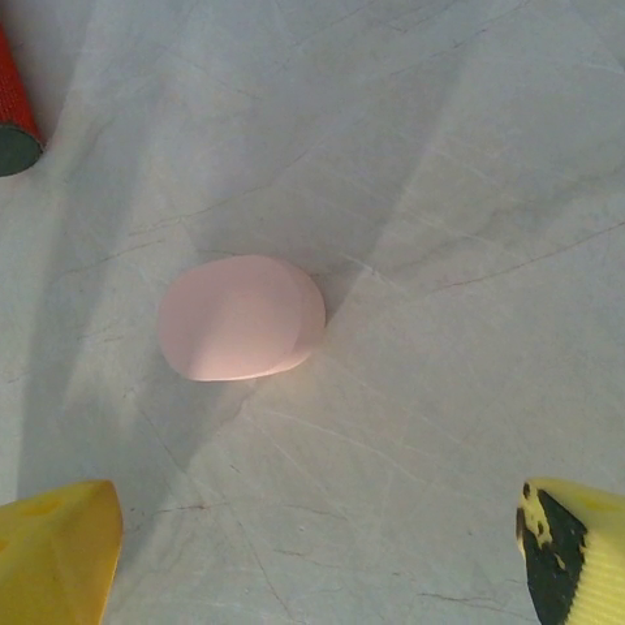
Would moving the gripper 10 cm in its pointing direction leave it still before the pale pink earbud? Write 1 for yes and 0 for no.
0
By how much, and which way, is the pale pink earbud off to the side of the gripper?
2.4 cm to the left
